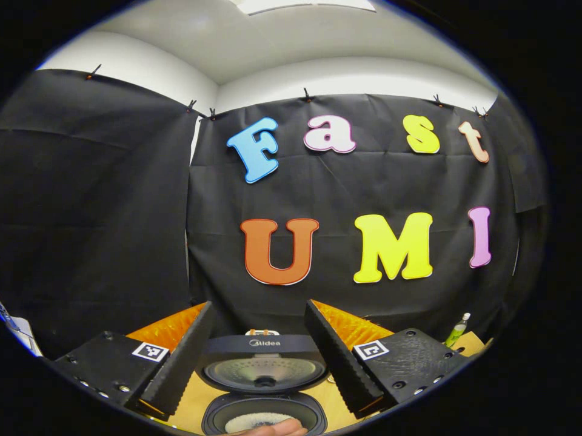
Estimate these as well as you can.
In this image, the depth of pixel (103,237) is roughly 45.7 cm.
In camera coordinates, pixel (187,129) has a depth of 83.2 cm.
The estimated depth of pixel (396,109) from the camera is 74.6 cm.
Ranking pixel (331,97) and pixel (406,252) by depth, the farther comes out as pixel (331,97).
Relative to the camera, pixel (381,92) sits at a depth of 87.4 cm.
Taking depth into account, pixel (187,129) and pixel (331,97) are 79.7 cm apart.
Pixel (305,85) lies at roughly 104.5 cm from the camera.
